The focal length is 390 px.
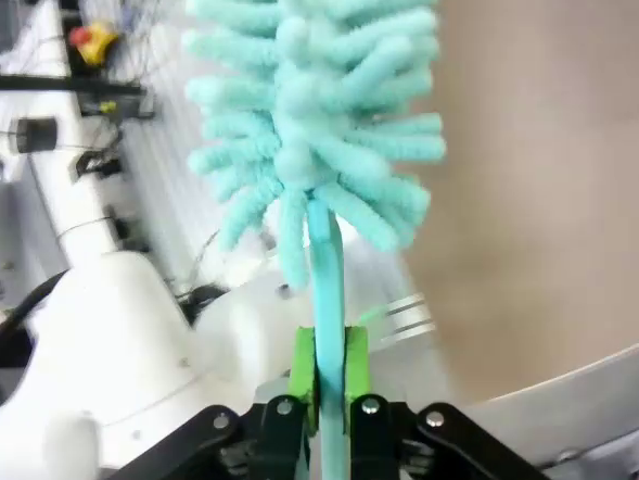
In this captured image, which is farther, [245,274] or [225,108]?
[245,274]

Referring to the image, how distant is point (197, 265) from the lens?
71.1cm

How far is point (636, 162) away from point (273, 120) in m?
0.364

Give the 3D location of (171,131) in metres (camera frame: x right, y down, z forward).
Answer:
(-0.280, -0.204, 0.691)

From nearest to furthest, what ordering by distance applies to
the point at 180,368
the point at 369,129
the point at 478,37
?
1. the point at 369,129
2. the point at 180,368
3. the point at 478,37

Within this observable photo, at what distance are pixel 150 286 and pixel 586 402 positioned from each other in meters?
1.396

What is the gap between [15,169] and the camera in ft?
2.685

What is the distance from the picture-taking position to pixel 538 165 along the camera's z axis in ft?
1.076

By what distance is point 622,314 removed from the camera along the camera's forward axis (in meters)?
0.313

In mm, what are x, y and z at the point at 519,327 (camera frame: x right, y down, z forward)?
(207, 91, 365)

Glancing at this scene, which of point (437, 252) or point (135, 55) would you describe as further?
point (135, 55)

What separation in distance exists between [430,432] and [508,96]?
0.338 m

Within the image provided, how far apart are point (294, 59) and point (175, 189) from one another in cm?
67.9

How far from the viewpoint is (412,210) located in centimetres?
10.3

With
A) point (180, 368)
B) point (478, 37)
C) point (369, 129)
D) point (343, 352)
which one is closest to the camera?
point (369, 129)

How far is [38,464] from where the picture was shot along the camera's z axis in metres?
0.217

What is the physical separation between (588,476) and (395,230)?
159.8 centimetres

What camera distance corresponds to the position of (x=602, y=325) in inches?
12.75

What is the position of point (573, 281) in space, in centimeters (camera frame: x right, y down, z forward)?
(25.2, 4.1, 33.3)

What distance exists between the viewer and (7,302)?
69.0cm

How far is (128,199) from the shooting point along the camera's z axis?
2.516 feet

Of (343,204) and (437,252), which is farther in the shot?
(437,252)

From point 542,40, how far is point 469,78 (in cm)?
8.6
